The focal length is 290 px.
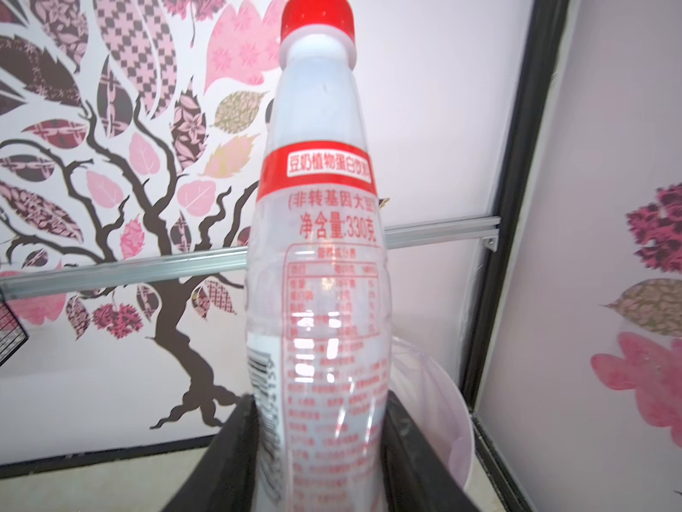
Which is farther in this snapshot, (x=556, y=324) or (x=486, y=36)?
(x=556, y=324)

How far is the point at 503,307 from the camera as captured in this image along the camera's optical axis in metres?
0.598

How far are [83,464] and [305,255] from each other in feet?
2.856

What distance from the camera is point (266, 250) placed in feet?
0.266

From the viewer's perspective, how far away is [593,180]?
15.51 inches

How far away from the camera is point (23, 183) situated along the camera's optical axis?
382 millimetres

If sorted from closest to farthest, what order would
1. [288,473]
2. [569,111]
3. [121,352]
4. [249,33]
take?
[288,473] < [249,33] < [569,111] < [121,352]

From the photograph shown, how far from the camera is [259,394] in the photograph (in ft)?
0.259

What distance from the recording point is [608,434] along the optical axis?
42.6 cm

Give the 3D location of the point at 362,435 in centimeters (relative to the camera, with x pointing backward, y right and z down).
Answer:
(-7.5, 0.5, 4.2)

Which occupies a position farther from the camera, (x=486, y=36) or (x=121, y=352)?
(x=121, y=352)

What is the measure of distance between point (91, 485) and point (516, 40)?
1062 mm

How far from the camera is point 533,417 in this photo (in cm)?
55.7

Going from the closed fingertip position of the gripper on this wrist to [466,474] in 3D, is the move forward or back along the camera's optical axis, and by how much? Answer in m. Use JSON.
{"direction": "forward", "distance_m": 0.215}

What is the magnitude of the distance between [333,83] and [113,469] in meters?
0.837

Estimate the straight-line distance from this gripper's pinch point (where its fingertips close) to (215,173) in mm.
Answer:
419

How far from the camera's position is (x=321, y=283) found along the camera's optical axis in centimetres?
7.5

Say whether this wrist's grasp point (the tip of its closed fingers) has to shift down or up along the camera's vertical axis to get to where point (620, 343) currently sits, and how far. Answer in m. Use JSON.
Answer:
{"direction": "down", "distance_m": 0.053}

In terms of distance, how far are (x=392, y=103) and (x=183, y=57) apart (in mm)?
297

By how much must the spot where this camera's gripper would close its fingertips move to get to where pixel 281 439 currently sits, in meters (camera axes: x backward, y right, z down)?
(0.022, -0.006, -0.003)

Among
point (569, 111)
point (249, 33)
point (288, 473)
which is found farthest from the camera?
point (569, 111)

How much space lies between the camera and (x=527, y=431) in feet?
1.895

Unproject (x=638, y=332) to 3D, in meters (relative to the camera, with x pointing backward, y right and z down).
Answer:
(-0.370, 0.343, 0.082)

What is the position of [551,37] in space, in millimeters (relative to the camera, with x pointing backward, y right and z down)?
(-408, 287, -281)

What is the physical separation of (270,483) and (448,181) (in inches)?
20.11

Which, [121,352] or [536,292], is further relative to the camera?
[121,352]

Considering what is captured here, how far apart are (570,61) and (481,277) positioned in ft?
1.139
